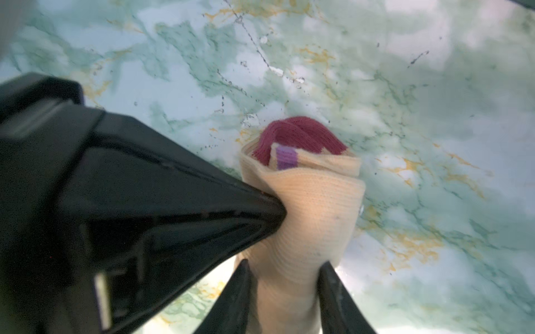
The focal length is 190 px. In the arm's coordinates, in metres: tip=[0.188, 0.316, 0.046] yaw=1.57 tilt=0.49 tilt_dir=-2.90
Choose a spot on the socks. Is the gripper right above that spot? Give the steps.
Socks: at (313, 208)
Spot straight below the gripper: (279, 269)
Error right in the picture ≈ 0.016 m
Error up in the picture ≈ 0.032 m
Picture right, in the arm's axes = (cos(yaw), sin(yaw)) = (cos(1.57), sin(1.57)) = (0.001, 1.000)
Picture up, in the arm's axes = (-sin(yaw), cos(yaw)) = (-1.000, 0.001)
Move = error right × picture right + error up × picture up = 0.016 × (0.001, 1.000) + 0.032 × (-1.000, 0.001) = (-0.032, 0.016) m
Target = tip + move = (0.188, 0.316) + (-0.032, 0.016) = (0.156, 0.332) m
Length of the move = √((-0.032)² + 0.016²) = 0.036 m
Lined up (within 0.02 m)? 0.036 ≥ 0.02, so no
